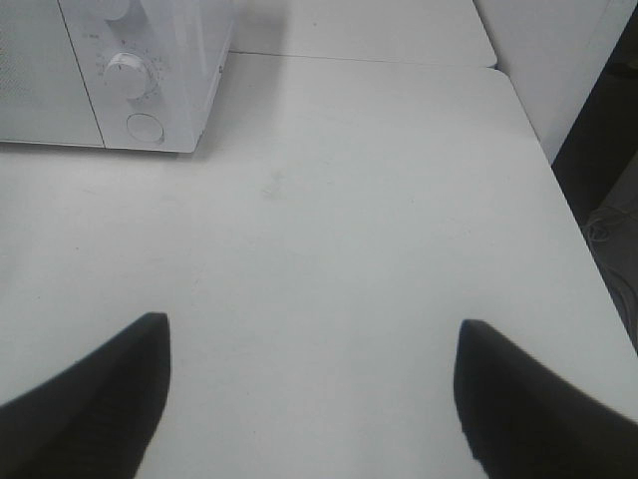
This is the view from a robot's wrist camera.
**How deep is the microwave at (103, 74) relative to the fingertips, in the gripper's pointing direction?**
The remaining forward travel before the fingers are even with the microwave at (103, 74) is 379 mm.

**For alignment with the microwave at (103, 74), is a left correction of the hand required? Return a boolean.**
True

